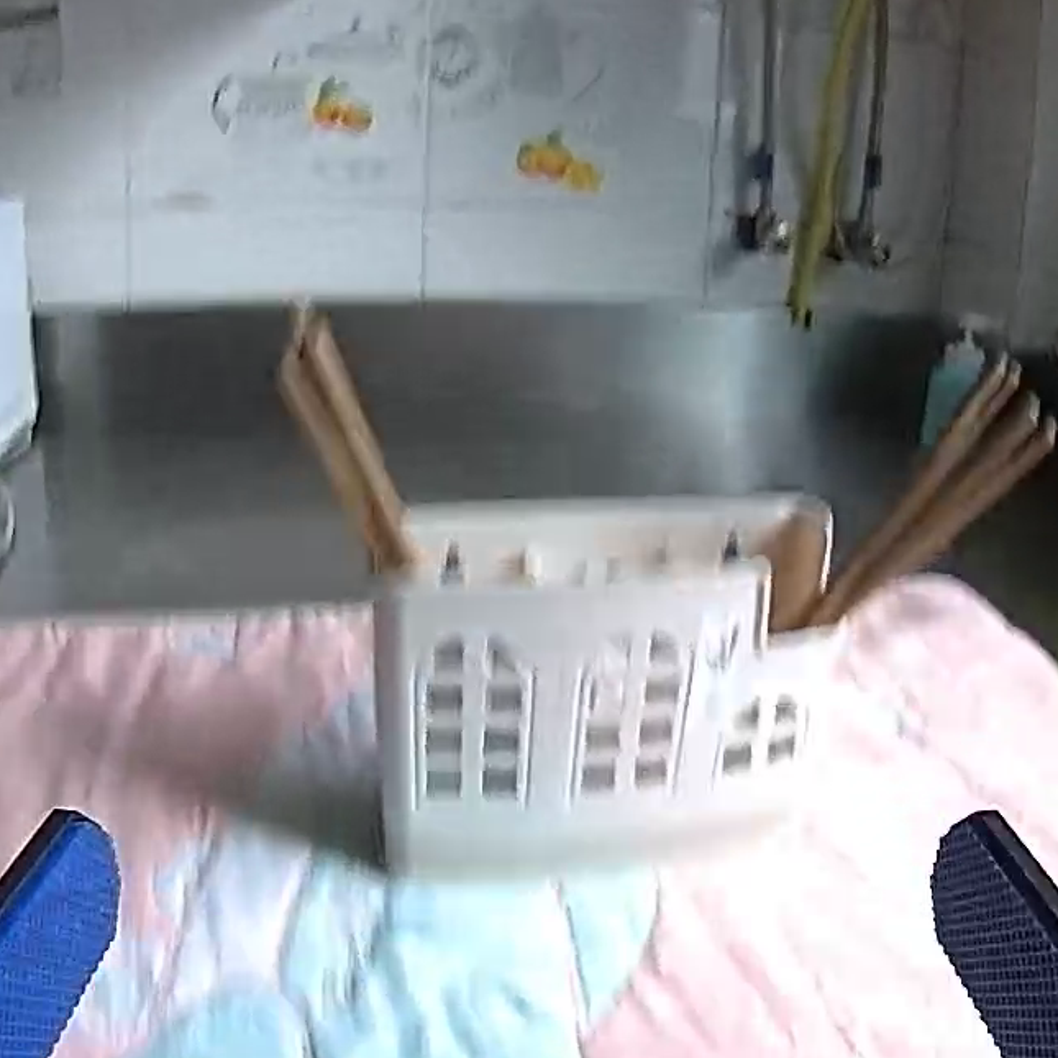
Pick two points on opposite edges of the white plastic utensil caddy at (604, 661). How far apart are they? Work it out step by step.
True size: about 15.1 cm
Edges: (601, 505), (610, 861)
Size in the image = sqrt((610 - 601)^2 + (861 - 505)^2) = 356 px
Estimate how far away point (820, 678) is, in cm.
41.2
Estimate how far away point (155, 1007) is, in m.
0.328
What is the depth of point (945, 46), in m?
1.074
